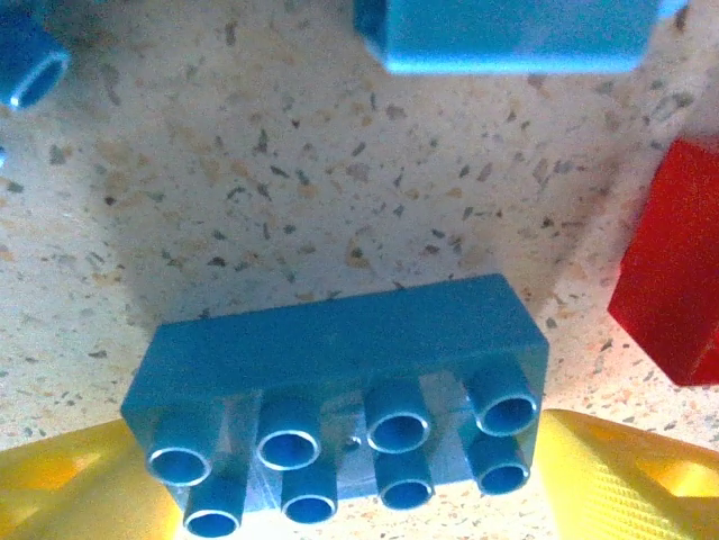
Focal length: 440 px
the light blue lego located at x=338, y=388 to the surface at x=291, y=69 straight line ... 4.5 cm
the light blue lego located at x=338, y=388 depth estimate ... 6.5 cm
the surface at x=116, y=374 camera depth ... 8.3 cm
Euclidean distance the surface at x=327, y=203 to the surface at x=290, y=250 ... 1.0 cm
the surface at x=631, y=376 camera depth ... 9.7 cm
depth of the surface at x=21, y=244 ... 6.8 cm
